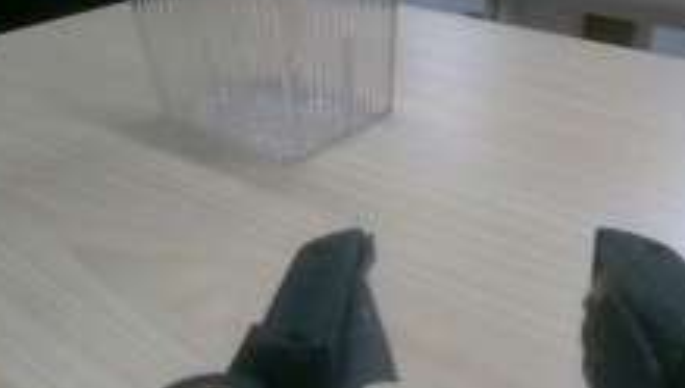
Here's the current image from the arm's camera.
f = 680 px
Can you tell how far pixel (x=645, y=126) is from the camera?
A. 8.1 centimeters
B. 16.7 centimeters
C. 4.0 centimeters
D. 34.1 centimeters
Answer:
D. 34.1 centimeters
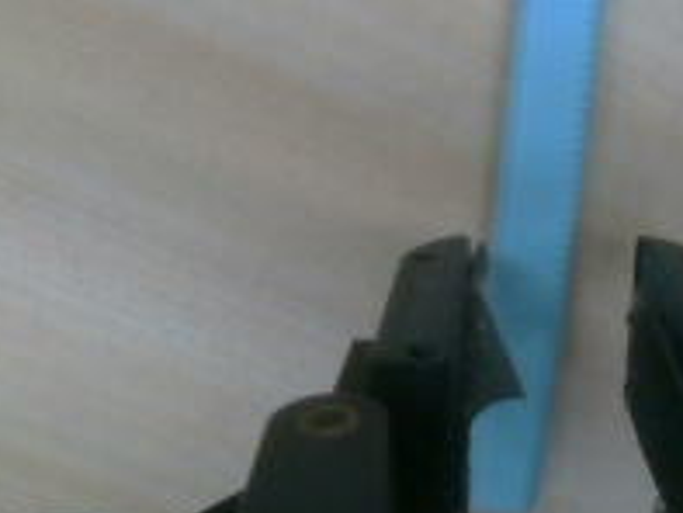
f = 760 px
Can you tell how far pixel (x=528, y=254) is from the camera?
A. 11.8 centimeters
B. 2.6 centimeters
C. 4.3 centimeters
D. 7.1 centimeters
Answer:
A. 11.8 centimeters
